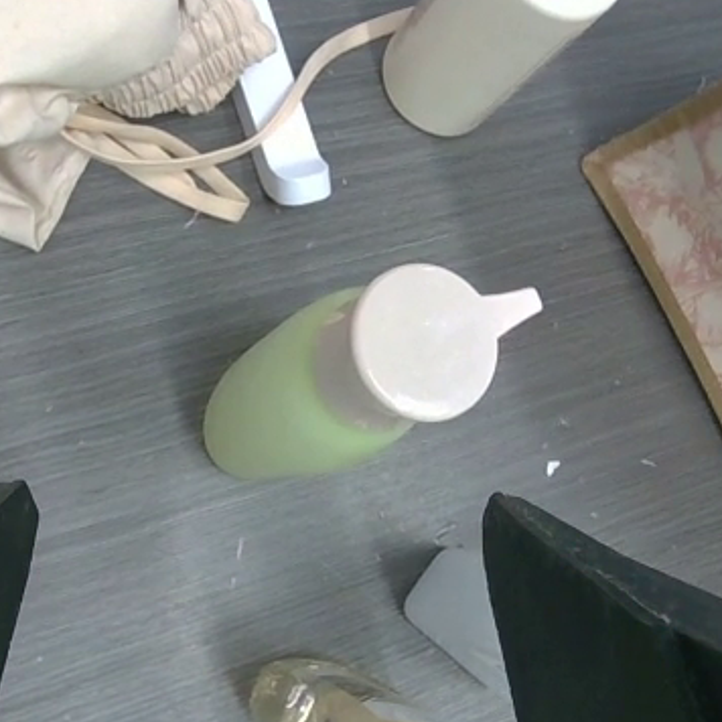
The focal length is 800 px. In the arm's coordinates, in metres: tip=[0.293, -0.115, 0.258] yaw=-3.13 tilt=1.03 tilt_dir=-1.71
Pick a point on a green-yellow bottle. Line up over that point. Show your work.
Green-yellow bottle: at (299, 398)
Where the gripper would land: (139, 512)
Error right in the image ≈ 0.042 m
Error up in the image ≈ 0.040 m
Image right, in the arm's axes = (cos(yaw), sin(yaw)) = (cos(-3.13), sin(-3.13)) = (-1.000, -0.012)
Image up, in the arm's axes = (-sin(yaw), cos(yaw)) = (0.012, -1.000)
Move = error right × image right + error up × image up = 0.042 × (-1.000, -0.012) + 0.040 × (0.012, -1.000) = (-0.042, -0.041) m
Target = tip + move = (0.293, -0.115) + (-0.042, -0.041) = (0.251, -0.156) m
Length of the move = √((-0.042)² + (-0.041)²) = 0.059 m
Already lined up (within 0.02 m)? 0.059 ≥ 0.02, so no
